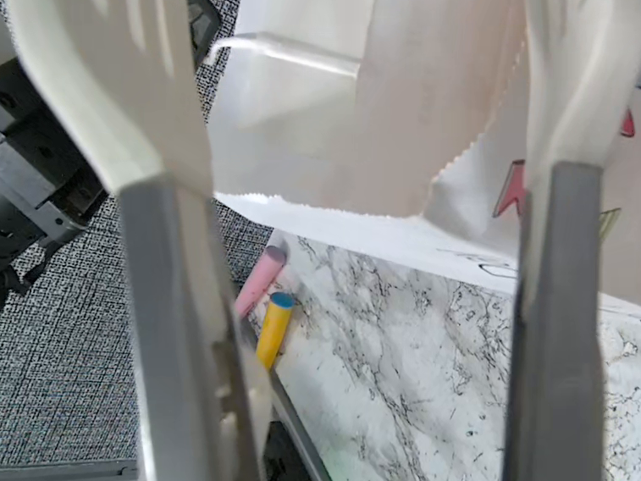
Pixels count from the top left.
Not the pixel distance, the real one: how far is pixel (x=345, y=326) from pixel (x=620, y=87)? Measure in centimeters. roughly 49.7 centimeters
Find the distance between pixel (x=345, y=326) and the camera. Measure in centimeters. roughly 55.4 centimeters
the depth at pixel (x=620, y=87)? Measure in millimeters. roughly 66 millimeters
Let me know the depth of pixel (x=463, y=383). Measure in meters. roughly 0.435 meters
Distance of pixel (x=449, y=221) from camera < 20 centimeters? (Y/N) Y
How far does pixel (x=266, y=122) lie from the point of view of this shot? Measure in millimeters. roughly 241 millimeters
